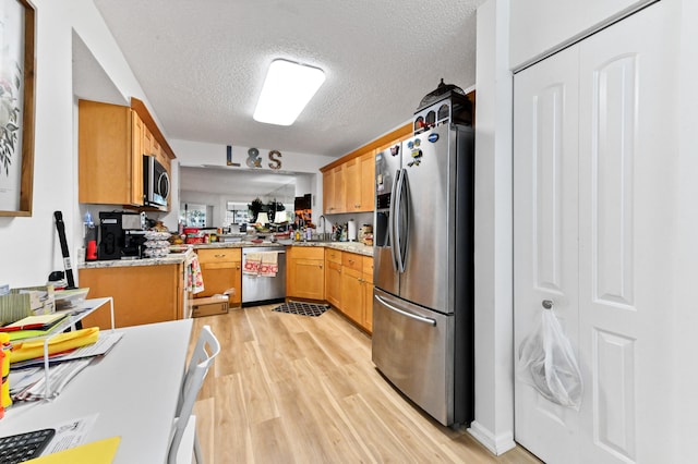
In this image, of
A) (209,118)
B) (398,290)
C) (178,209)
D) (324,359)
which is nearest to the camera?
(398,290)

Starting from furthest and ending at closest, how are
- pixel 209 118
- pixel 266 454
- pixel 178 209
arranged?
pixel 178 209, pixel 209 118, pixel 266 454

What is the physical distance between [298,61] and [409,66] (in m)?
0.87

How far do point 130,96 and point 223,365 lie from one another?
225cm

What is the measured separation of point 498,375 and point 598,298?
62 cm

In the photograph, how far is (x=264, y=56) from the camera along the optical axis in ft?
6.74

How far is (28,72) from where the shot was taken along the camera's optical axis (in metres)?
1.02

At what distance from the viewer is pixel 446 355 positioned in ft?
5.35

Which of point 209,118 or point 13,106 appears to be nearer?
point 13,106

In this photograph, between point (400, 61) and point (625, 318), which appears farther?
point (400, 61)

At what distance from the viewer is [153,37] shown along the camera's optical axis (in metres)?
1.86

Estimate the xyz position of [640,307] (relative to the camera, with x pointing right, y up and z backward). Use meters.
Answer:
(1.13, -0.29, -1.08)

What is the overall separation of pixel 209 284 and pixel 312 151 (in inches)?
103

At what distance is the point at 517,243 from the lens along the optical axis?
1.53m

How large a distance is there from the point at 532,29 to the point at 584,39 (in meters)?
0.26

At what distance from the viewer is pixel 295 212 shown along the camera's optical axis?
5.34 metres

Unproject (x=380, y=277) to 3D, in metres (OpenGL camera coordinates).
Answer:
(0.25, -0.36, -2.23)

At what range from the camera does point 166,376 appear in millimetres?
811

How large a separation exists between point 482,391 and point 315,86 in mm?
2487

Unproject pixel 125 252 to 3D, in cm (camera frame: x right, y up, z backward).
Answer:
(-179, -16, -224)

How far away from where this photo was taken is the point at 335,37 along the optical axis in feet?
6.09

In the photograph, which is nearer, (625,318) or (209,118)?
(625,318)

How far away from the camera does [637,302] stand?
42.9 inches
